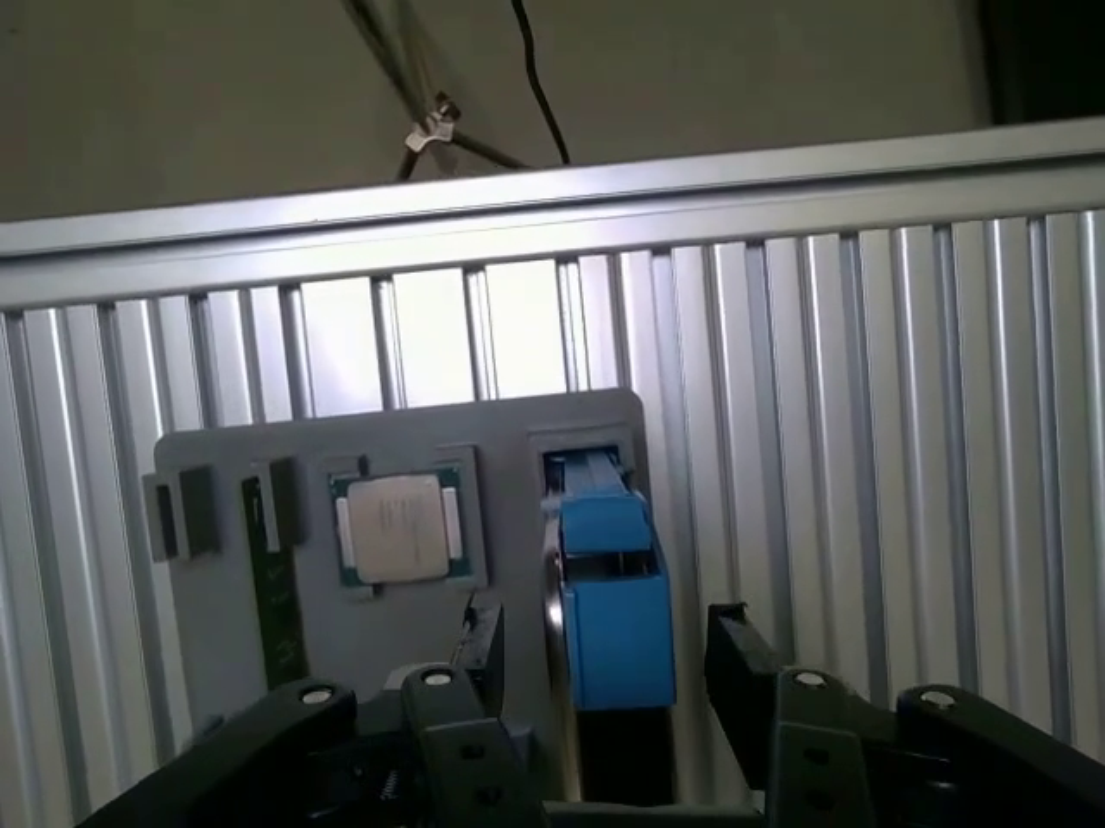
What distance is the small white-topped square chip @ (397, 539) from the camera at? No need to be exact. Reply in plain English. In camera coordinates, the small white-topped square chip @ (397, 539) has a depth of 27 centimetres.
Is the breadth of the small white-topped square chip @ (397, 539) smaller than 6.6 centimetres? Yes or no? yes
